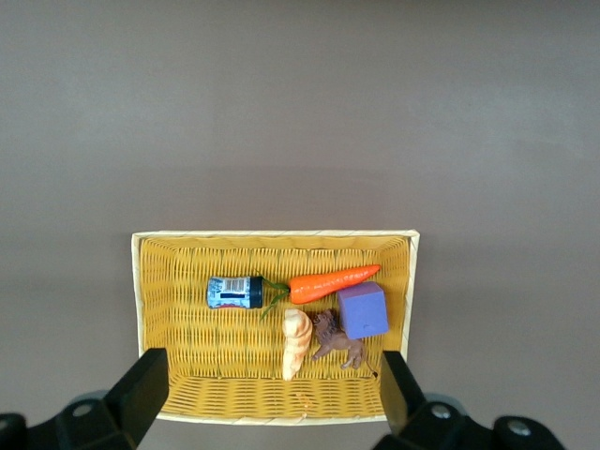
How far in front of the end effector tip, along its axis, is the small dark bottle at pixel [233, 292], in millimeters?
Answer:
346 millimeters.
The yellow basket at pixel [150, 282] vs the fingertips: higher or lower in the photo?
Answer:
The yellow basket at pixel [150, 282] is higher in the photo.
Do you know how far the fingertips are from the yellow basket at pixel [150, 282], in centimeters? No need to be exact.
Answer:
My estimate: 41 centimeters.
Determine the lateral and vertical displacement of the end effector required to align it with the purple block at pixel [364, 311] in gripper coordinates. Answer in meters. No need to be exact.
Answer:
Aligning the claw with the purple block at pixel [364, 311] in the gripper frame takes 0.10 meters to the right and 0.10 meters down.
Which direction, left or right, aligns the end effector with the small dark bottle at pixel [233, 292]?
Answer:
Left for the small dark bottle at pixel [233, 292].
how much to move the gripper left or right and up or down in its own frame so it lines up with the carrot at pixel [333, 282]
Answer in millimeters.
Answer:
The alignment correction needed for the carrot at pixel [333, 282] in gripper coordinates is 60 millimeters to the right and 66 millimeters down.
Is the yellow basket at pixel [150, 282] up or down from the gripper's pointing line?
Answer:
In gripper coordinates, the vertical direction toward the yellow basket at pixel [150, 282] is down.
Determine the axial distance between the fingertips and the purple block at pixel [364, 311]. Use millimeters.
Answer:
335 millimeters more.
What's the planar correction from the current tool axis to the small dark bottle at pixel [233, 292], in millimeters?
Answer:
It's 83 millimeters to the left and 74 millimeters down.
